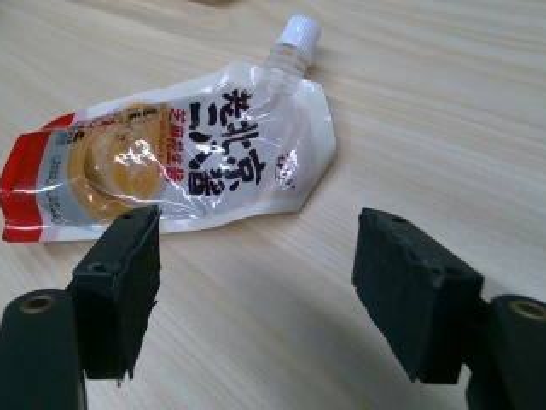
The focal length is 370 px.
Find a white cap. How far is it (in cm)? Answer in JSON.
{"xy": [301, 35], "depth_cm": 17.3}
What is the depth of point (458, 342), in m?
0.069
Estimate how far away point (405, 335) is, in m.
0.077
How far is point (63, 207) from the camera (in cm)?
17.4
